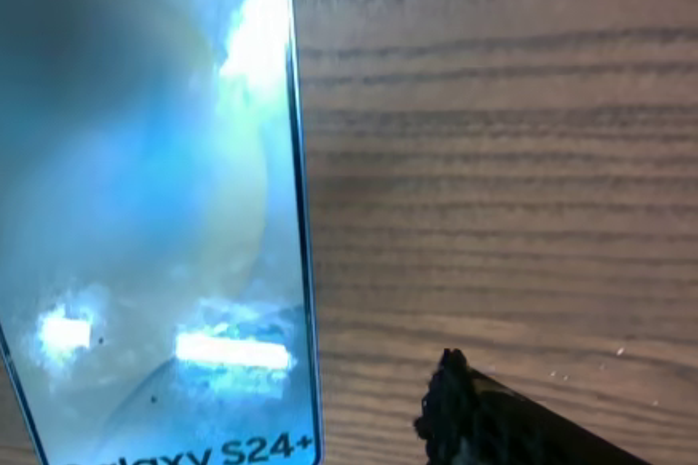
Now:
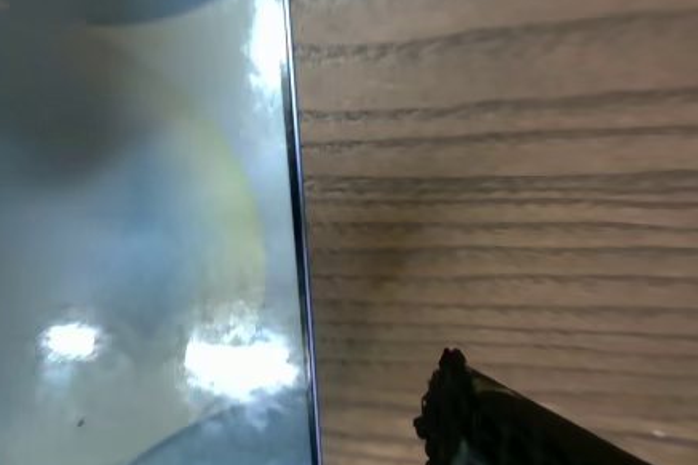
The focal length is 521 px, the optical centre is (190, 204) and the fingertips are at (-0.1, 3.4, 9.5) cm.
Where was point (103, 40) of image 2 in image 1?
out of view
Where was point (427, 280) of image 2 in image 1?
[412, 207]
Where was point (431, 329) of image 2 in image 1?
[416, 254]
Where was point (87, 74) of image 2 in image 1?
[112, 12]
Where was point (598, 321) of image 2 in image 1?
[564, 246]
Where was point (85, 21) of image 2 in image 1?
out of view
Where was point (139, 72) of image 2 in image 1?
[159, 12]
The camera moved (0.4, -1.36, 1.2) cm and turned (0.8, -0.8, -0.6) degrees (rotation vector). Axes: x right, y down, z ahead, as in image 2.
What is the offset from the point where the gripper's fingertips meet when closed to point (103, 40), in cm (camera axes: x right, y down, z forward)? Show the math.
Match in image 1: out of view, so can't triangulate
Depth by eye ≈ 8.6 cm
Right of the camera = (x - centre x) * depth / focal length = (103 - 190) * 8.6 / 521 = -1.4 cm
Down from the camera = (y - centre y) * depth / focal length = (40 - 204) * 8.6 / 521 = -2.7 cm
Offset = (right, down, depth) - fingertips = (-1.4, -2.7, 8.6) - (-0.1, 3.4, 9.5) = (-1.3, -6.1, -0.9) cm
Between the fingers? no
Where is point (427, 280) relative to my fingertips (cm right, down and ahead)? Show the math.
Match in image 1: (412, 207)
Lens distortion: small
With the camera's turn undone = (412, 207) rotated by (-0.8, 0.8, 0.6) degrees = (421, 217)
Shift in y = 217 - 280 = -63 px
Pixels from centre = 217 - 204 = 13 px
Depth = (focal length * move down - pixels from centre * move ahead) / shift = (521 * (-1.36) - 13 * 1.2) / (-63) = (-708.56 - 15.6) / (-63) = -724.16 / (-63) = 11.5 cm
Right of the camera = (x - centre x) * depth / focal length = (427 - 190) * 11.5 / 521 = 5.2 cm
Down from the camera = (y - centre y) * depth / focal length = (280 - 204) * 11.5 / 521 = 1.7 cm
Offset = (right, down, depth) - fingertips = (5.2, 1.7, 11.5) - (-0.1, 3.4, 9.5) = (5.3, -1.7, 2.0) cm
Between the fingers? no
